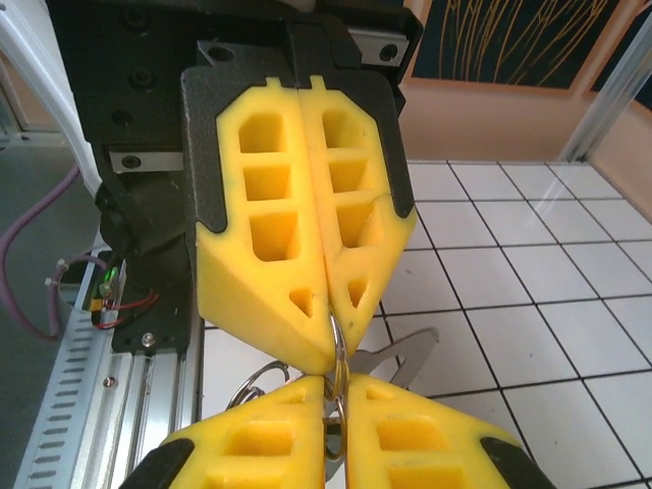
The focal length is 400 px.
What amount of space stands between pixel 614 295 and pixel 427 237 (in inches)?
10.12

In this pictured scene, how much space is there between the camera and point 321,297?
85 millimetres

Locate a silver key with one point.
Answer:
[410, 358]

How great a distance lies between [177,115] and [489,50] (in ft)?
2.236

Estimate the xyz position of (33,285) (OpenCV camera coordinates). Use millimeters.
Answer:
(-315, 40, 429)

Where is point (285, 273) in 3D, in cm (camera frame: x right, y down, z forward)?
(-0.8, 0.5, 8.3)

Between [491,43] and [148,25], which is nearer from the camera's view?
[148,25]

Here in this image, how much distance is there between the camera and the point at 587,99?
0.751 meters

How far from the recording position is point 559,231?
61.0 centimetres

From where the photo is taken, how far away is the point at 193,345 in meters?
0.403

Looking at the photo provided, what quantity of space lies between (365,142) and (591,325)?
519 mm

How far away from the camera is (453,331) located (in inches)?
18.05

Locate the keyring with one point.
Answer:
(337,352)

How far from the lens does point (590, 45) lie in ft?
2.214

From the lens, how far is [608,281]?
0.548 m

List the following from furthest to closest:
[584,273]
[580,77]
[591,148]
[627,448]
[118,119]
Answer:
1. [591,148]
2. [580,77]
3. [584,273]
4. [627,448]
5. [118,119]

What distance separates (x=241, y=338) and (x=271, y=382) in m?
0.312

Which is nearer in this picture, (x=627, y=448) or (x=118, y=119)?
(x=118, y=119)

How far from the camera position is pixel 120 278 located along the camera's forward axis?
0.446 meters
